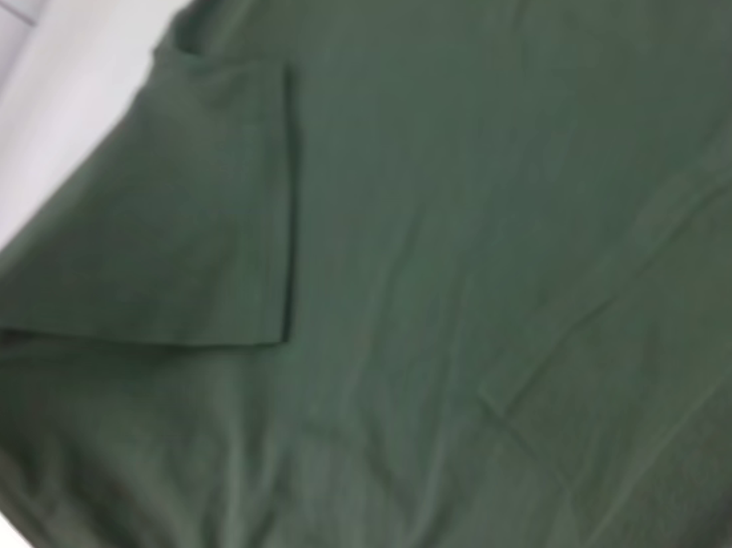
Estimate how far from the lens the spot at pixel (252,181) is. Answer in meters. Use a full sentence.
The photo places the spot at pixel (252,181) at a depth of 0.48 m.
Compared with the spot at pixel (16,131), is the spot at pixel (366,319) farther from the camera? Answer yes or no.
No
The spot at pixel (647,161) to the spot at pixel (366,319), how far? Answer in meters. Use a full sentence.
The straight-line distance between the spot at pixel (647,161) and the spot at pixel (366,319) is 0.14 m.
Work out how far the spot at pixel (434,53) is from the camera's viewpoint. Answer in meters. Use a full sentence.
Relative to the camera, the spot at pixel (434,53) sits at a depth of 0.42 m.
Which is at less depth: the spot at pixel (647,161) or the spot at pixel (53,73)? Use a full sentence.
Of the spot at pixel (647,161) and the spot at pixel (53,73), the one in front from the camera's view is the spot at pixel (647,161).
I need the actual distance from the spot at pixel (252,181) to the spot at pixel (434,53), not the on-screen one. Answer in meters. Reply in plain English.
Straight-line distance, the spot at pixel (252,181) to the spot at pixel (434,53): 0.13 m.
